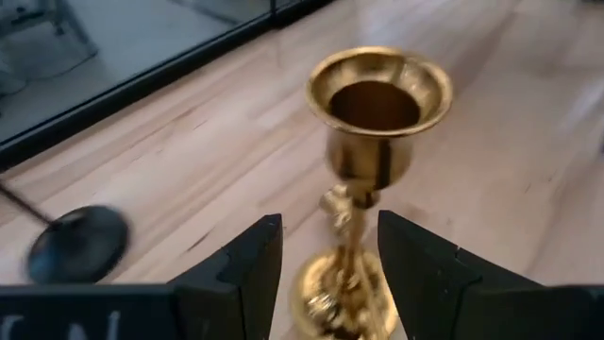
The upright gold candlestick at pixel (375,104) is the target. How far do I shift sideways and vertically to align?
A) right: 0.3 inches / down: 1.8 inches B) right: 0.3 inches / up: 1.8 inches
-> B
